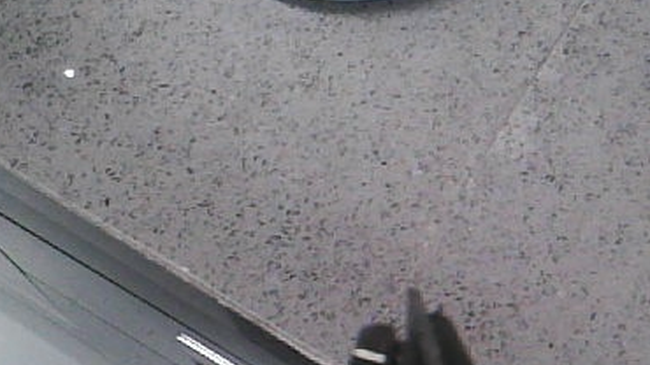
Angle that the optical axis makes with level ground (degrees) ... 62 deg
